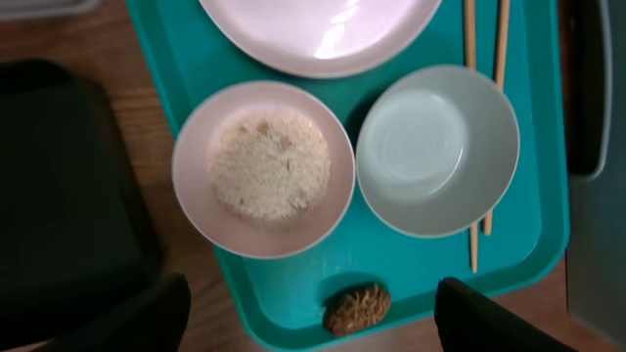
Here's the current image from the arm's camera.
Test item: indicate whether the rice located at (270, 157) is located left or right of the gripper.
left
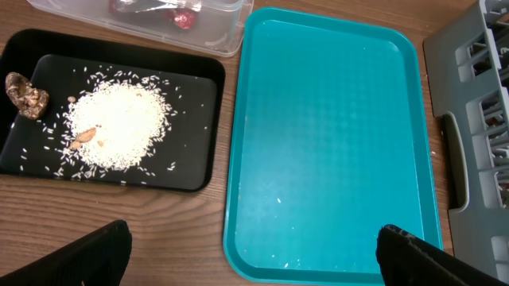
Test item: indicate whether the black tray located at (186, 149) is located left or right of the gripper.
left
